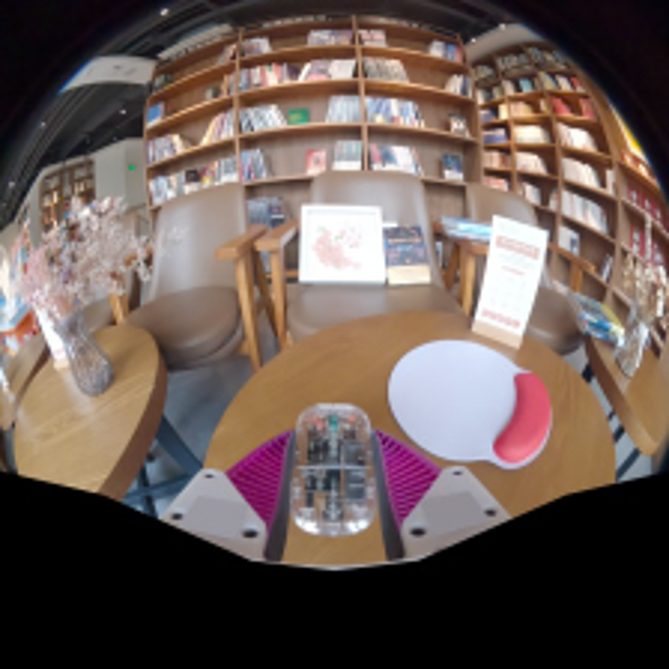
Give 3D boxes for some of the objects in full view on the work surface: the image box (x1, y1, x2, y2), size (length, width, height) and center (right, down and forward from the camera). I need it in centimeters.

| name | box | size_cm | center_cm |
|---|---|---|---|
| white mouse pad | [388, 340, 553, 469] | [23.9, 22.2, 2.1] | [19.4, 7.5, 31.7] |

